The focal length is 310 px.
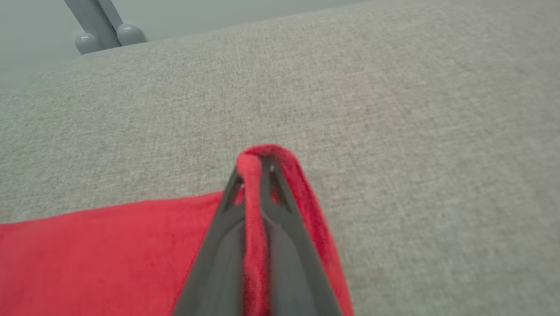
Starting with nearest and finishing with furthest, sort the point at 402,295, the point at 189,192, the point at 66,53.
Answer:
the point at 402,295
the point at 189,192
the point at 66,53

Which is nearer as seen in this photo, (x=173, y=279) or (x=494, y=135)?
(x=173, y=279)

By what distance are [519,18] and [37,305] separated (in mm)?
257

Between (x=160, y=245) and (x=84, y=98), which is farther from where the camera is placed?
(x=84, y=98)

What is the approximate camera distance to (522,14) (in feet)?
0.569

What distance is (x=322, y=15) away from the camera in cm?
20.1

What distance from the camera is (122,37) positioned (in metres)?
0.456

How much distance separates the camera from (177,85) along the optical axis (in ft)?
0.539

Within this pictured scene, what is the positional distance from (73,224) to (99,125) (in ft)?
0.192

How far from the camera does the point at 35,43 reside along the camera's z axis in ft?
1.462

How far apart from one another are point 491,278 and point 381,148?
0.177 feet

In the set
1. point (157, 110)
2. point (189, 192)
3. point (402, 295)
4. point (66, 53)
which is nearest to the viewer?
point (402, 295)

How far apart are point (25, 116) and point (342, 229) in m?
0.184

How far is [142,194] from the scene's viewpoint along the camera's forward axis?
11.8 centimetres

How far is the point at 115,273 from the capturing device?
3.71 inches

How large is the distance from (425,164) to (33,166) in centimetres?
17.0

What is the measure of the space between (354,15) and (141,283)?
18.9 cm

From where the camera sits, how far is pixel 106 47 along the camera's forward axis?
0.475 m

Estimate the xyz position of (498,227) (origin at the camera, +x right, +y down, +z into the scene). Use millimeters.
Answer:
(69, 22, 99)

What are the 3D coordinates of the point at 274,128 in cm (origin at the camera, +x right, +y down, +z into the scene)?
(-0.3, -1.3, 13.3)

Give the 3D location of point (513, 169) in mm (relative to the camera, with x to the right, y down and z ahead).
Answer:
(83, 4, 111)

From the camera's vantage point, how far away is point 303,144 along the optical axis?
126 millimetres

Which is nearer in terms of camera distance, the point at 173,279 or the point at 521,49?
the point at 173,279
